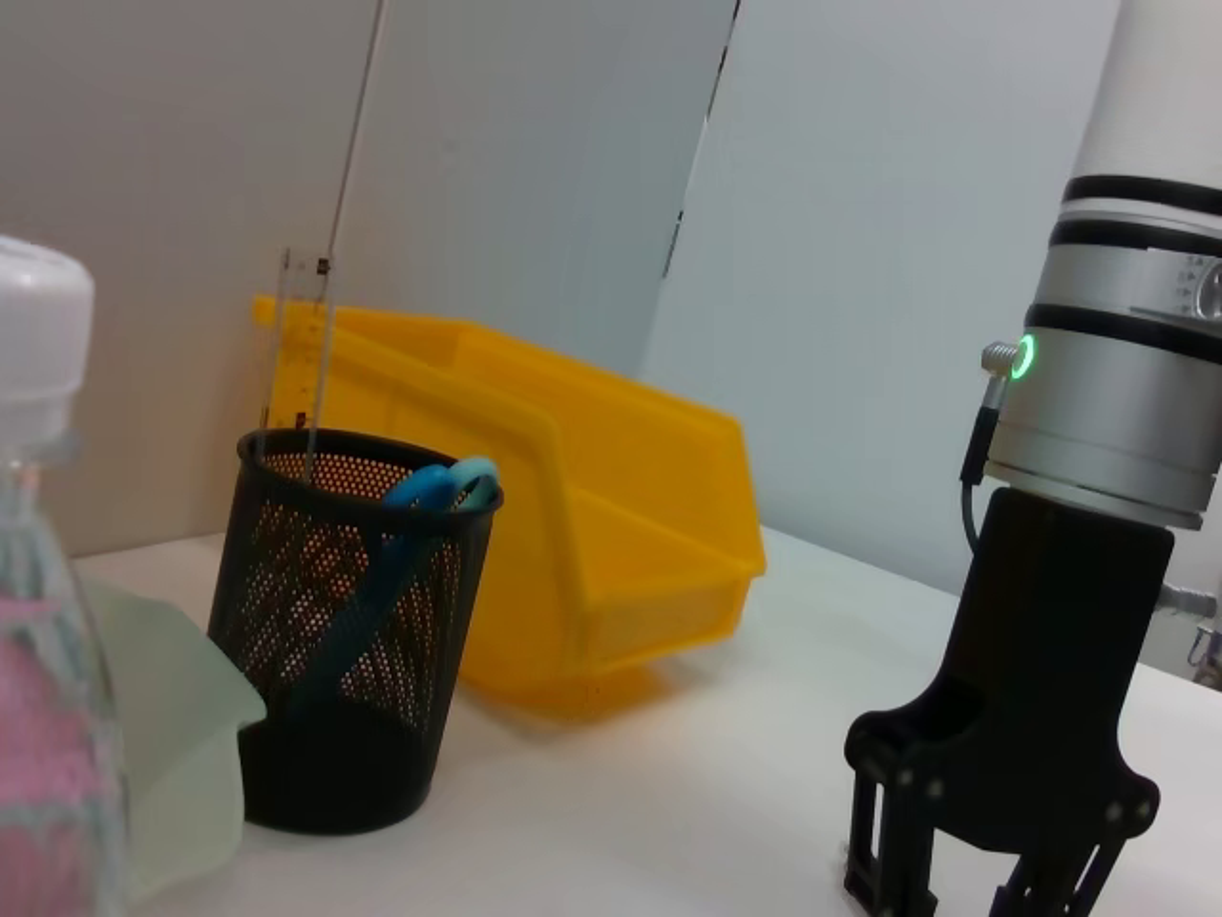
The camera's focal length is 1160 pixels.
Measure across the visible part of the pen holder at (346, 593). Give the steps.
Actual size: about 13.0 cm
Edge pixels: (309, 831), (376, 438)
Apparent size = sqrt((376 - 309)^2 + (831 - 438)^2) = 399 px
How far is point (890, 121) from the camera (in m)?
0.85
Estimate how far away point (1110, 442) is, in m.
0.30
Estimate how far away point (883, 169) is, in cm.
85.9
